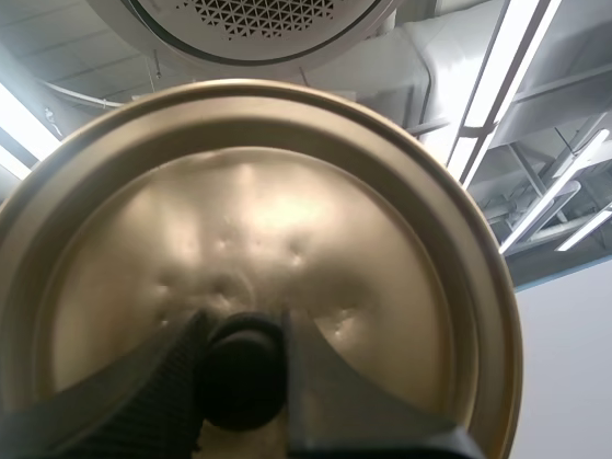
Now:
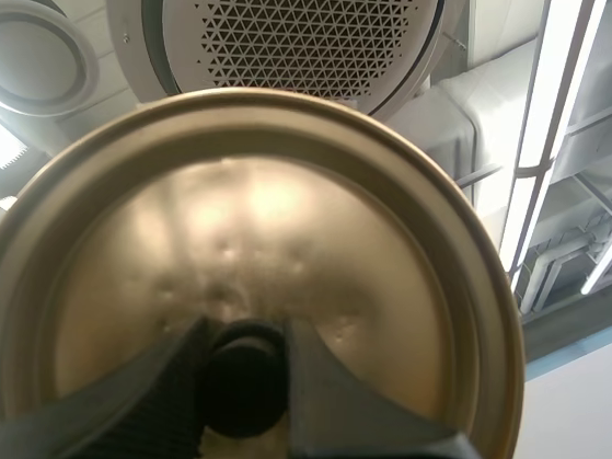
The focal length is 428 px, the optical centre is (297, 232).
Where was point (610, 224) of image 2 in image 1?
[531, 196]
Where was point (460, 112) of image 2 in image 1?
[418, 58]
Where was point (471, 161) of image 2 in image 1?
[421, 112]
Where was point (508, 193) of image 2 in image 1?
[449, 151]
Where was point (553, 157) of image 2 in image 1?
[497, 121]
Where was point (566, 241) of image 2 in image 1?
[490, 207]
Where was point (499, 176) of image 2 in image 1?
[445, 132]
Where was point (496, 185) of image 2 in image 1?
[440, 141]
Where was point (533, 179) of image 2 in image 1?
[475, 140]
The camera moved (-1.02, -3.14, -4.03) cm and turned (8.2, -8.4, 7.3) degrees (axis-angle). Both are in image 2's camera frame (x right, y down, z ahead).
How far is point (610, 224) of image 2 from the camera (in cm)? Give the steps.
Match in image 1: (531, 196)
Lens distortion: small
Corrected for the turn = (531, 196) rotated by (-8.2, 8.4, -7.3) degrees = (615, 220)
Parallax in x = 615 - 610 = 5 px, too small to triangulate
Estimated depth ~ 320.1 cm
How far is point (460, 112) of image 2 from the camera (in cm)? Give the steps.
Match in image 1: (418, 58)
Lens distortion: small
Corrected for the turn = (418, 58) rotated by (-8.2, 8.4, -7.3) degrees = (461, 102)
Parallax in y = 102 - 112 = -10 px
Pixels from centre = 102 - 232 = -130 px
Depth = (focal length * move down - pixels from centre * move ahead) / parallax = (428 * (-3.14) - (-130) * (-4.03)) / (-10) = (-1343.92 - 523.9) / (-10) = -1867.82 / (-10) = 186.8 cm
